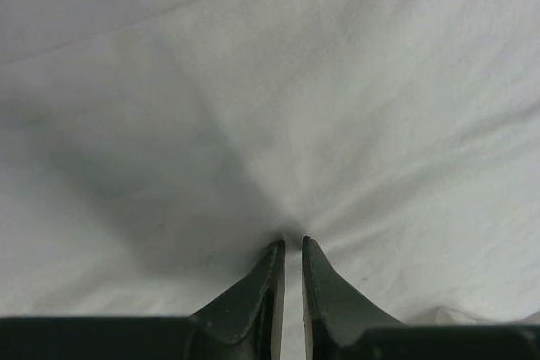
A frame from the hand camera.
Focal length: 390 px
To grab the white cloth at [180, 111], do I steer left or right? left
